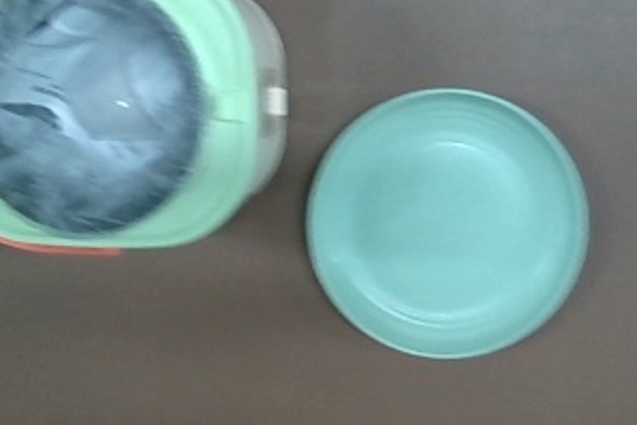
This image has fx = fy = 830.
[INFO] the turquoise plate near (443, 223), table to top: 2.1 cm
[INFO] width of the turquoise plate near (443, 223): 20.3 cm
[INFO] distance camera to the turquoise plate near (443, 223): 61.4 cm
